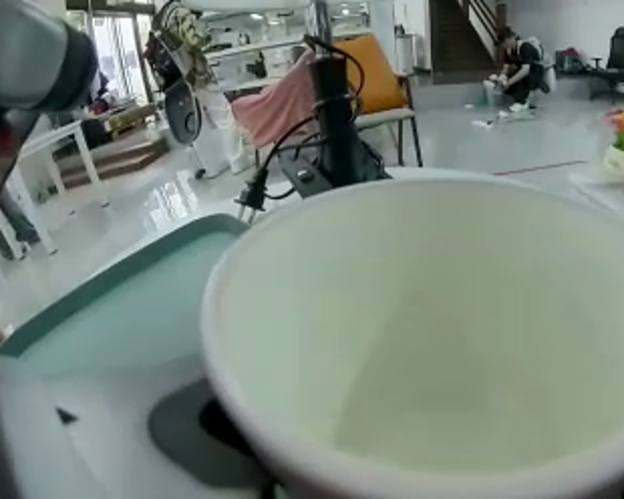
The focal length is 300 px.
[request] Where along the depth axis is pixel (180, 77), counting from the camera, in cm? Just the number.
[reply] 214.1
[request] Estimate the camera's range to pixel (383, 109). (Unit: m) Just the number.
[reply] 1.584
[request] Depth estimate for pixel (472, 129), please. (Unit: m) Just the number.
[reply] 2.409
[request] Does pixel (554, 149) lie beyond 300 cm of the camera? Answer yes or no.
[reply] no
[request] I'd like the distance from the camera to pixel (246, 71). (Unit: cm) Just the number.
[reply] 308.5
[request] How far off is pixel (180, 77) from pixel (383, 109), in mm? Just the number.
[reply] 1574
